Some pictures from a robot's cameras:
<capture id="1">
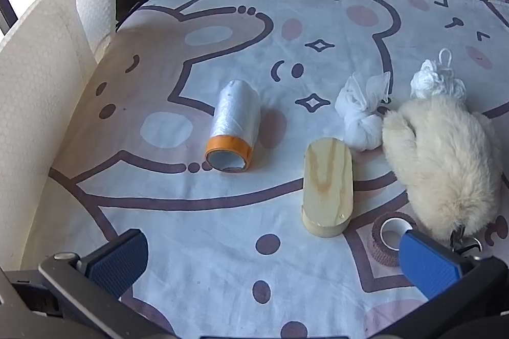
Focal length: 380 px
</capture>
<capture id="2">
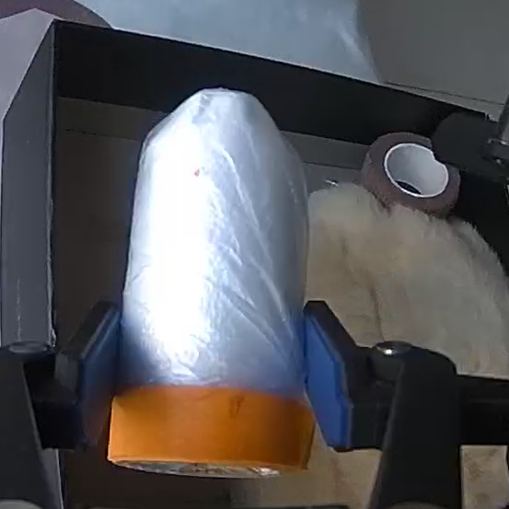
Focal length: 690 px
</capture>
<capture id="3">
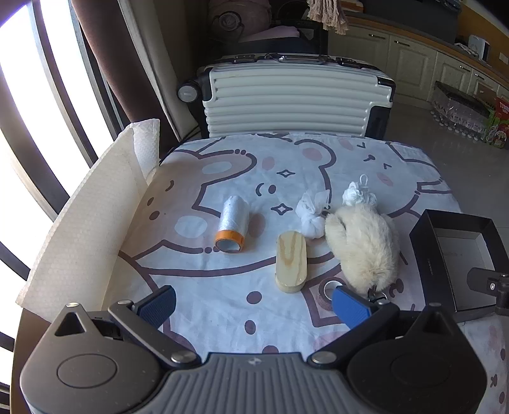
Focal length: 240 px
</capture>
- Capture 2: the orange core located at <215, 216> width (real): 4 cm
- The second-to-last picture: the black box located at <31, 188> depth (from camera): 20 cm
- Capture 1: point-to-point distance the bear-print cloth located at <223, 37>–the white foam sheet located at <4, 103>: 30 cm
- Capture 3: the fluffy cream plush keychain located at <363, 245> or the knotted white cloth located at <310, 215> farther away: the knotted white cloth
